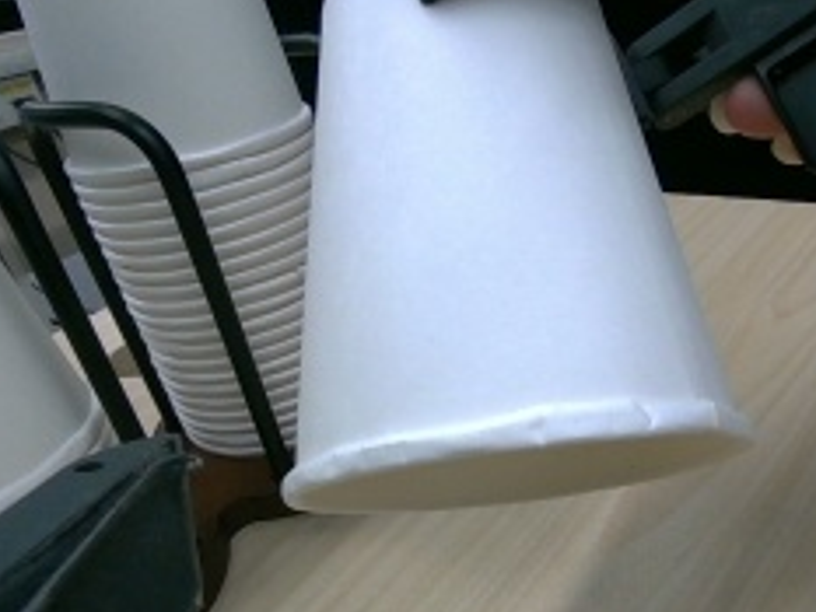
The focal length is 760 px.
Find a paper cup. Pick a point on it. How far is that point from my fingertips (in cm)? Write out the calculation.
Where the fingertips would meet: at (569, 452), depth: about 11.4 cm
Paper cup: at (513, 368), depth: about 10.2 cm
Forward = object depth - fingertip depth = 10.2 - 11.4 = -1.2 cm
Right of the fingertips: about -0.8 cm
Down from the fingertips: about -1.2 cm
Total distance = sqrt(forward^2 + right^2 + down^2) = sqrt((-1.2)^2 + (-0.8)^2 + (-1.2)^2) = 1.9 cm
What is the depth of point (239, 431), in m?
0.25
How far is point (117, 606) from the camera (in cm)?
6.8
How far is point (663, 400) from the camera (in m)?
0.10
